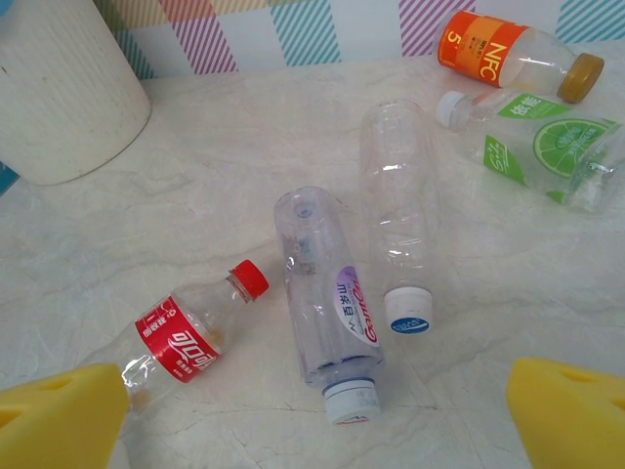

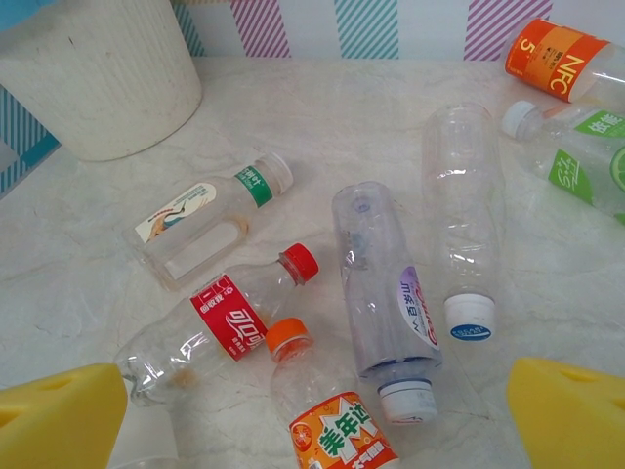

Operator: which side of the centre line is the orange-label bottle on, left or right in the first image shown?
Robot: right
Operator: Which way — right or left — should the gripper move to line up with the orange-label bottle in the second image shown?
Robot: right
